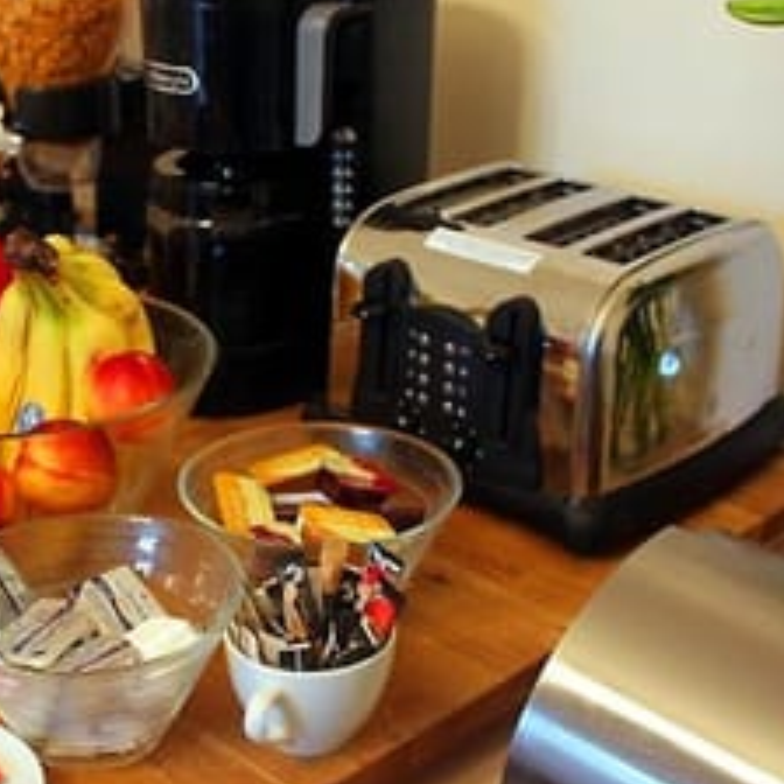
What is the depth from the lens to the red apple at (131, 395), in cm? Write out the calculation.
Edges: (130, 350), (130, 439)
Real size parallel to the image plane ~ 5.8 cm
Apparent size = 439 - 350 = 89 px
Focal length ~ 1580 px
Distance from the camera = focal length * real size / apparent size = 1580 * 5.8 / 89 = 103.0 cm
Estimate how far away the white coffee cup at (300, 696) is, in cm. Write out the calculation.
Edges: (226, 665), (394, 665)
Real size parallel to the image plane ~ 8.9 cm
Apparent size = 394 - 226 = 168 px
Distance from the camera = focal length * real size / apparent size = 1580 * 8.9 / 168 = 83.7 cm
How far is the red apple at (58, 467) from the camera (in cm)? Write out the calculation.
Edges: (12, 467), (117, 467)
Real size parallel to the image plane ~ 6.6 cm
Apparent size = 117 - 12 = 105 px
Distance from the camera = focal length * real size / apparent size = 1580 * 6.6 / 105 = 99.3 cm
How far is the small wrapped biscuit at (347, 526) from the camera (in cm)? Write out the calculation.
Edges: (298, 518), (396, 533)
Real size parallel to the image plane ~ 6.1 cm
Apparent size = sqrt((396 - 298)**2 + (533 - 518)**2) = 99 px
Distance from the camera = focal length * real size / apparent size = 1580 * 6.1 / 99 = 97.4 cm
